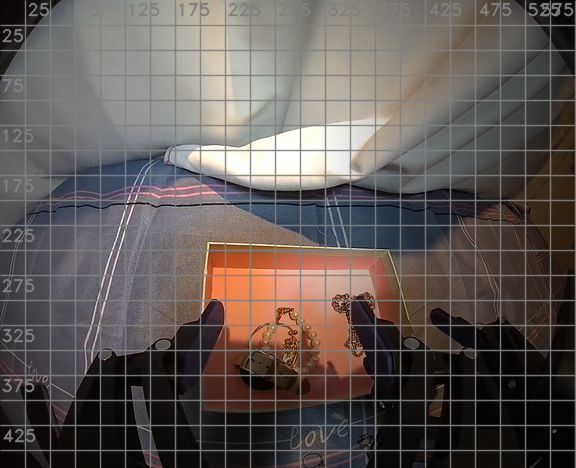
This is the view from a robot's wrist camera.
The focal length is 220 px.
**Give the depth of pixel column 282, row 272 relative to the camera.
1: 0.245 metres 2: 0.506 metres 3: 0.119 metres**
1

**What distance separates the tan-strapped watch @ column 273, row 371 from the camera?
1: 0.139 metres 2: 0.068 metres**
1

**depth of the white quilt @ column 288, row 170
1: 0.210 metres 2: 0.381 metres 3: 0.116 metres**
1

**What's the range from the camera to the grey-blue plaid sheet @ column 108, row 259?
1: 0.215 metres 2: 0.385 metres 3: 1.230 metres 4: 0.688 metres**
1

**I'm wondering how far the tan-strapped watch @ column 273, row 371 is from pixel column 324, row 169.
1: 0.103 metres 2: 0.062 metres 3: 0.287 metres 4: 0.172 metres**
4

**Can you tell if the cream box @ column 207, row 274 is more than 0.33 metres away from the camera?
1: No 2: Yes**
1

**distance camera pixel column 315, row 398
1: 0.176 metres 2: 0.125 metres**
1

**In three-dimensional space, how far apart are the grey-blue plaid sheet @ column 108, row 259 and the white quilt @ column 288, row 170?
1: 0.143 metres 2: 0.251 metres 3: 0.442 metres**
2

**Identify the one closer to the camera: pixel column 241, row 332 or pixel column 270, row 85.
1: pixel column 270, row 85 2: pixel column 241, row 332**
2

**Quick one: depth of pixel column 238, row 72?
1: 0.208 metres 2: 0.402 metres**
1

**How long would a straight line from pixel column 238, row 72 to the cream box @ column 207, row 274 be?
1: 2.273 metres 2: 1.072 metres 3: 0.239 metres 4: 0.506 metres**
3

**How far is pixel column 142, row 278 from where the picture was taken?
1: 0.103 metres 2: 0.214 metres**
2

